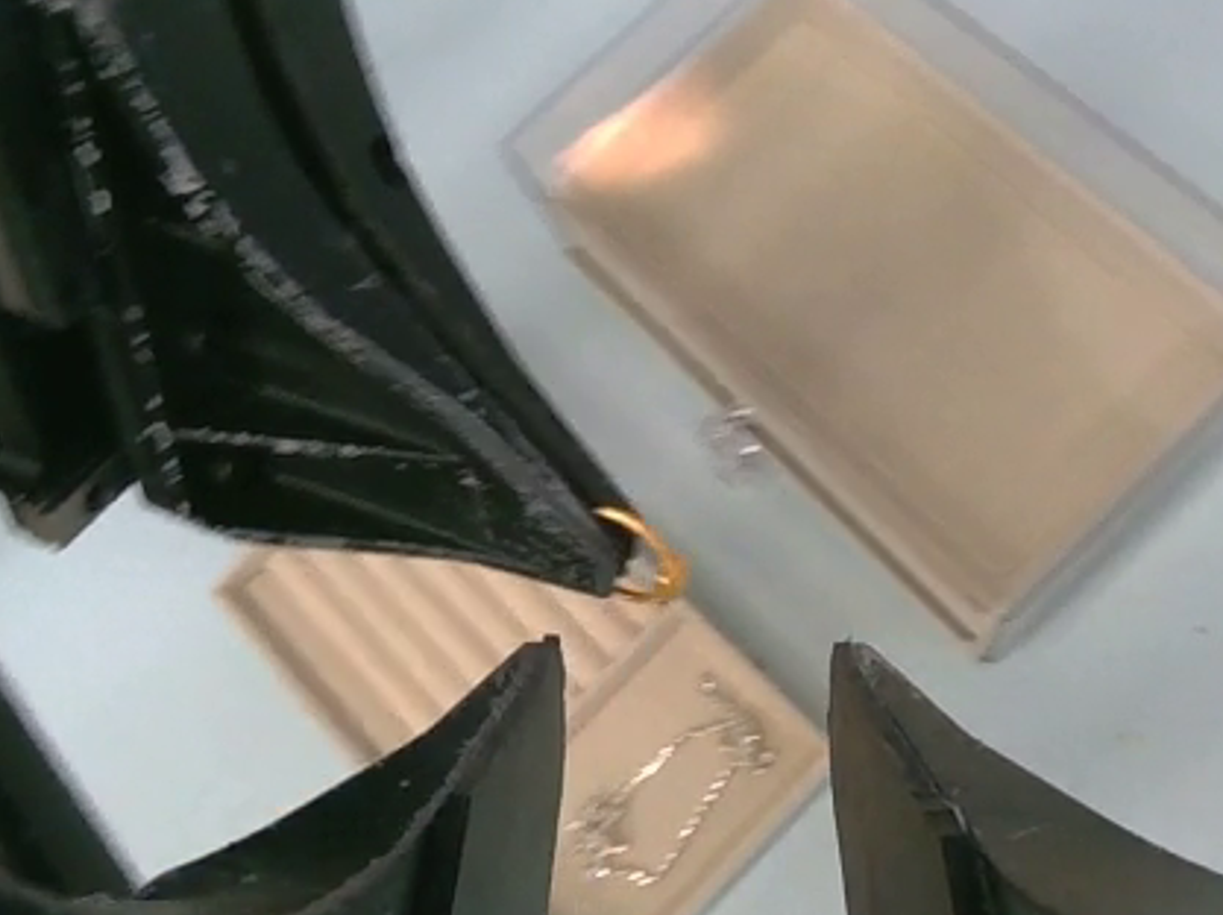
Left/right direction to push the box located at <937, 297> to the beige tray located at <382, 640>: left.
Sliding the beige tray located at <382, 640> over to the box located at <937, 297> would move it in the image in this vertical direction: up.
